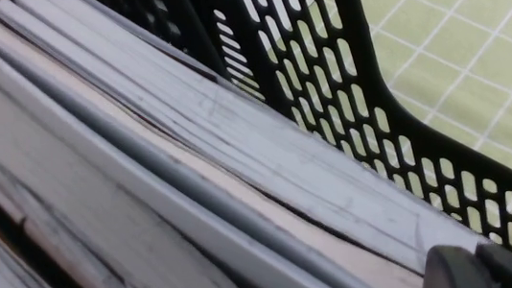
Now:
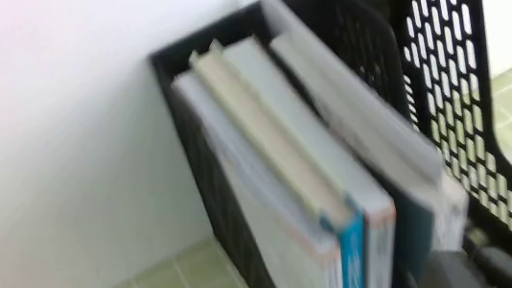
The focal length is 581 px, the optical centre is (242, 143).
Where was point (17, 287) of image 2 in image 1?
out of view
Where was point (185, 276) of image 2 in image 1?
out of view
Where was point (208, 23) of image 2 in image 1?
out of view
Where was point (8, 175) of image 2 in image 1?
out of view
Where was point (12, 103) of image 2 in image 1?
out of view
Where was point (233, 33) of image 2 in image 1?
out of view
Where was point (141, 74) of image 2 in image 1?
out of view
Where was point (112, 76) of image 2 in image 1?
out of view
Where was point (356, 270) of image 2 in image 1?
out of view
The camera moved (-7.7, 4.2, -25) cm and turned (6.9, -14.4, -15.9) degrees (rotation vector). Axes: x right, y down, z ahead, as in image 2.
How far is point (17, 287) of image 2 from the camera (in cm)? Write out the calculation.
Same point in image 1: out of view, so can't triangulate
Depth ≈ 57.7 cm
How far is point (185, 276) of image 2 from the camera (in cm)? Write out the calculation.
Same point in image 1: out of view, so can't triangulate
Depth ≈ 65.2 cm
